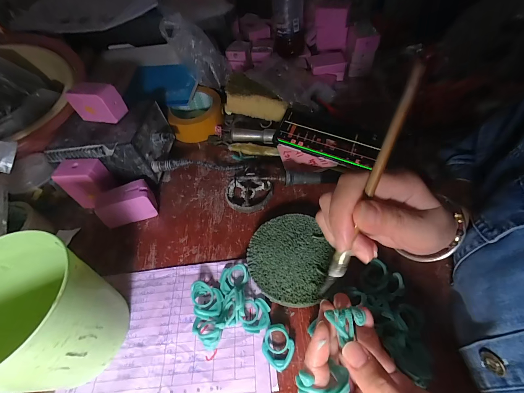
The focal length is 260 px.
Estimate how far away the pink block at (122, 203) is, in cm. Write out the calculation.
Opposite edges: (95, 214), (154, 195)
True span ≈ 8.7 cm
Apparent span = sqrt((154 - 95)^2 + (214 - 195)^2) = 62 px
Depth = focal length * true span / apparent span = 260 * 8.7 / 62 = 36.5 cm
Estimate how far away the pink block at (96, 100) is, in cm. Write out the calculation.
Opposite edges: (66, 99), (126, 105)
True span ≈ 8.6 cm
Apparent span = sqrt((126 - 66)^2 + (105 - 99)^2) = 60 px
Depth = focal length * true span / apparent span = 260 * 8.6 / 60 = 37.3 cm
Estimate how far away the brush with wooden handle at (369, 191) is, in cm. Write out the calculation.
Opposite edges: (421, 58), (322, 296)
True span ≈ 16.5 cm
Apparent span = sqrt((421 - 322)^2 + (296 - 58)^2) = 258 px
Depth = focal length * true span / apparent span = 260 * 16.5 / 258 = 16.6 cm
